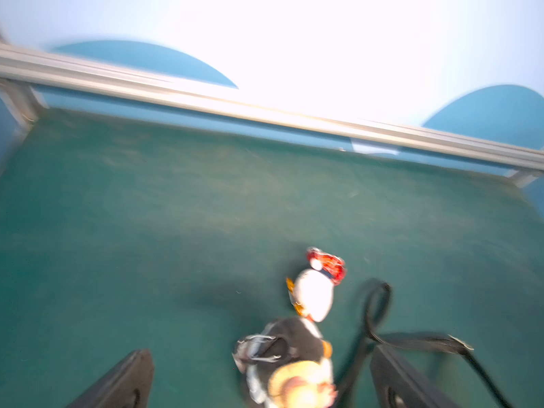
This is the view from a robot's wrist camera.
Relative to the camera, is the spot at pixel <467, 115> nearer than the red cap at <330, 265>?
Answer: nope
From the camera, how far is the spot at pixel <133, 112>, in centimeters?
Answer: 41 centimeters
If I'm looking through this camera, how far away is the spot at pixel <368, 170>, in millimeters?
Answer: 487 millimeters
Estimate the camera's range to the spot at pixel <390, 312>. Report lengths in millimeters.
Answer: 325 millimeters
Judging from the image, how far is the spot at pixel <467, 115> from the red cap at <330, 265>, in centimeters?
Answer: 48 centimeters
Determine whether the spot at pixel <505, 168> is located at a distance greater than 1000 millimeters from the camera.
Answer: nope
